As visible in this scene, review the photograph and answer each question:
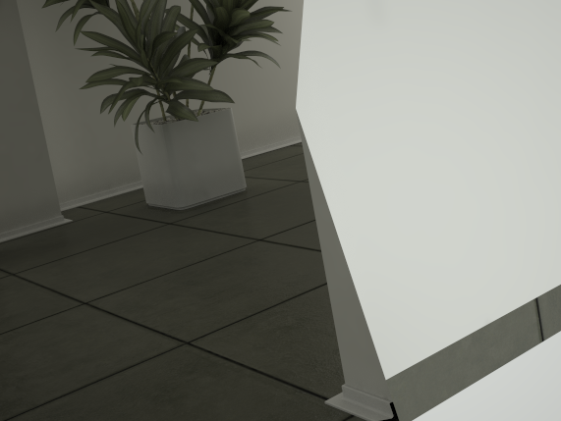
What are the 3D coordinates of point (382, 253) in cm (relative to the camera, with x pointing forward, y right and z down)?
(161, 19, 8)

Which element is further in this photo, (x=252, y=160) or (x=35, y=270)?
(x=252, y=160)

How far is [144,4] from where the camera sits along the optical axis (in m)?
3.18

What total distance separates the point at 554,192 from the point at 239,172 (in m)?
1.95

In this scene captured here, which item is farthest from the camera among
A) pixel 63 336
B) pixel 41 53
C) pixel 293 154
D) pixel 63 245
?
pixel 293 154

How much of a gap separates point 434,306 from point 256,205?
1.72 metres

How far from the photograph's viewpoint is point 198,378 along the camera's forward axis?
1.84 meters

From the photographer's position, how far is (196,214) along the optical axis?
3.42 m

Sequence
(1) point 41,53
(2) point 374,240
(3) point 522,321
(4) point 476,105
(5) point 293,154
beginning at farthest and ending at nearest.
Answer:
(5) point 293,154
(1) point 41,53
(3) point 522,321
(4) point 476,105
(2) point 374,240

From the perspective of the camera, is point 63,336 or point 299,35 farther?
point 299,35

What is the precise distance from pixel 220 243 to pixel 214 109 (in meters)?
1.04

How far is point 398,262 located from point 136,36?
1.90 meters

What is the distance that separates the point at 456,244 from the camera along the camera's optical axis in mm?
1723

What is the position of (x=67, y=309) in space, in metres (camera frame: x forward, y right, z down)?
(2.51, -0.58, 0.27)

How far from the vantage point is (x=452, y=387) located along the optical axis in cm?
174

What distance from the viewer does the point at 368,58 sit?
5.13 ft

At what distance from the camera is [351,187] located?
5.12ft

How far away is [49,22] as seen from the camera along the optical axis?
156 inches

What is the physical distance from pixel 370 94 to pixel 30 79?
241 centimetres

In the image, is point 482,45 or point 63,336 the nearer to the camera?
point 482,45

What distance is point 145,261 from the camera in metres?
2.86

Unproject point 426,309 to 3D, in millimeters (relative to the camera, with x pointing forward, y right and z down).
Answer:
(1689, 282, 190)

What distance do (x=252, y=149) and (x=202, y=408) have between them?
9.86ft
